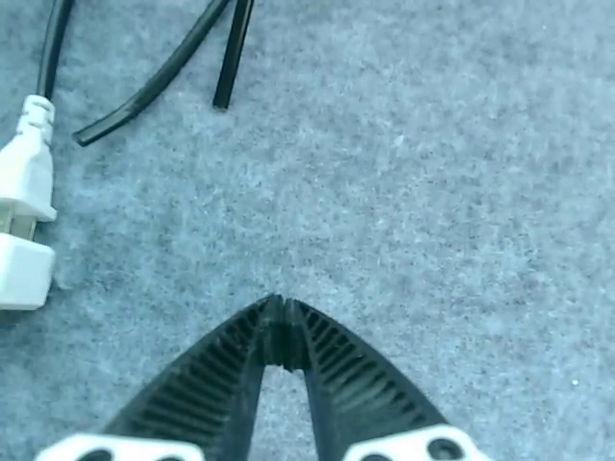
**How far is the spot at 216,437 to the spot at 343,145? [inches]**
4.2 inches

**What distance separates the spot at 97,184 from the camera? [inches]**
5.8 inches

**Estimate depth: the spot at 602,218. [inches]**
6.4 inches

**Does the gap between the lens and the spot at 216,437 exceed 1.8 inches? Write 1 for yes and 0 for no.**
1

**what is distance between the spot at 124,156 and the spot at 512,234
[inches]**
5.5 inches

